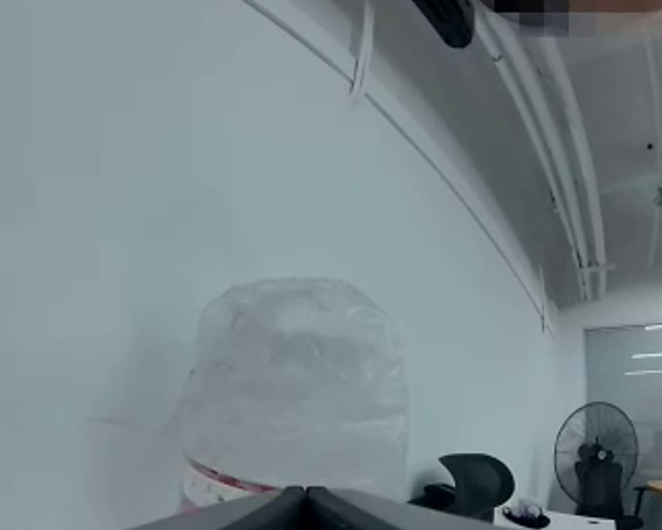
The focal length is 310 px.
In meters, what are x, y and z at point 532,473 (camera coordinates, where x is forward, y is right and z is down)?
(1.705, 1.493, 1.389)

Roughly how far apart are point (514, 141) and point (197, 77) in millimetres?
2136

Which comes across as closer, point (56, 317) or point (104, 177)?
point (56, 317)

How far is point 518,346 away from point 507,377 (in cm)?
31.7

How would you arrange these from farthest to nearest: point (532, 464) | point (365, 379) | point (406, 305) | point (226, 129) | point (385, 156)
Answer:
1. point (532, 464)
2. point (385, 156)
3. point (406, 305)
4. point (226, 129)
5. point (365, 379)

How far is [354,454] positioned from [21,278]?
0.41 meters

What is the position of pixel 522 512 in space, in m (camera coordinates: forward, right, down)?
(1.020, 0.915, 1.061)

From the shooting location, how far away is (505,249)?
169.7cm

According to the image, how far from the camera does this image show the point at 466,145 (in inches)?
62.64

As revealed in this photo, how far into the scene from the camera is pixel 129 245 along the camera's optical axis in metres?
0.36

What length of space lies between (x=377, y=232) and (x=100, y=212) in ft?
1.93

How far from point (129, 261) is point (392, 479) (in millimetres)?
404

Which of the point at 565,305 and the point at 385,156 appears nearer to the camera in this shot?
the point at 385,156

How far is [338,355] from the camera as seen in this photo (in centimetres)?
25.4

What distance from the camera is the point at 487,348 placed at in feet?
3.97

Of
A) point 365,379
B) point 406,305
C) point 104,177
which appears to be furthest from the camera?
point 406,305

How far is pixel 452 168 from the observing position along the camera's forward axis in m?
1.28

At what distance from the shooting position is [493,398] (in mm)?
1187

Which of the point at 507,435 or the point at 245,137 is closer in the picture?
the point at 245,137

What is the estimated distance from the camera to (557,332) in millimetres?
3006

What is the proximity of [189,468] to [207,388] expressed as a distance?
8.7 centimetres

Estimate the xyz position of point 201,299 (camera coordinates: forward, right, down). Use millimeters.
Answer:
(417, -183, 44)

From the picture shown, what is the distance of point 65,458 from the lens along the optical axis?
232mm
